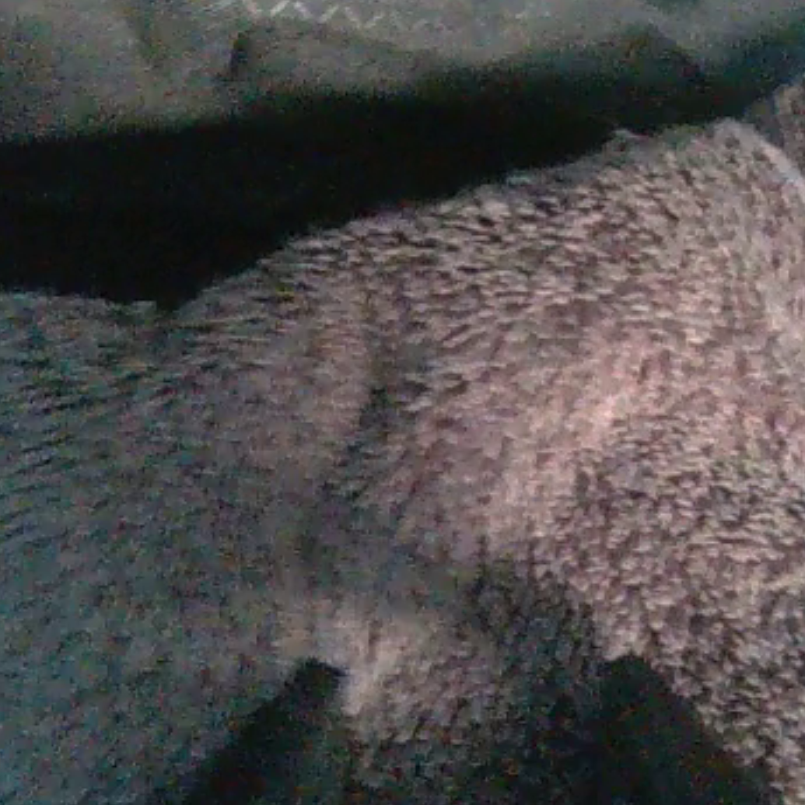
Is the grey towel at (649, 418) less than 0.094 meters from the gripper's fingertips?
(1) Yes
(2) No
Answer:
1
